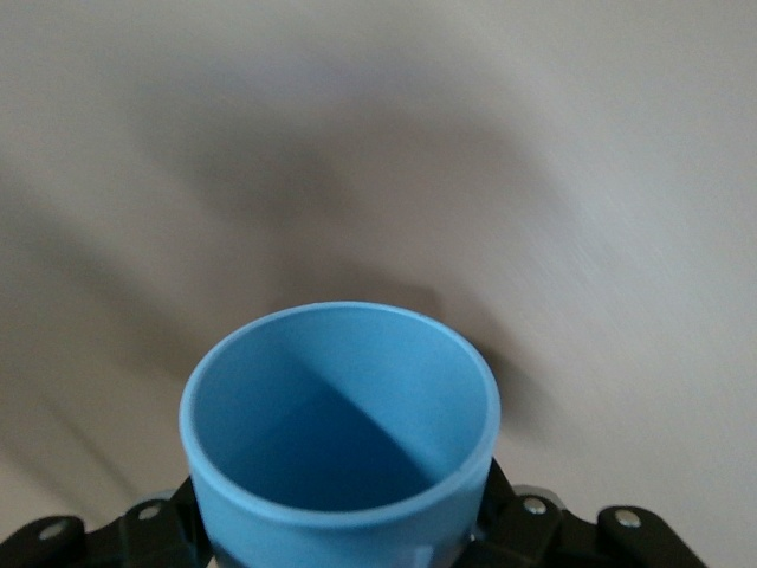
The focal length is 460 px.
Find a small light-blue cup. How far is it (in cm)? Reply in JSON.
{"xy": [340, 420], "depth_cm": 14.5}
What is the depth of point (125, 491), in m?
0.201
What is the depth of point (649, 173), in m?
0.139
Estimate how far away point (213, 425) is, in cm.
11.2
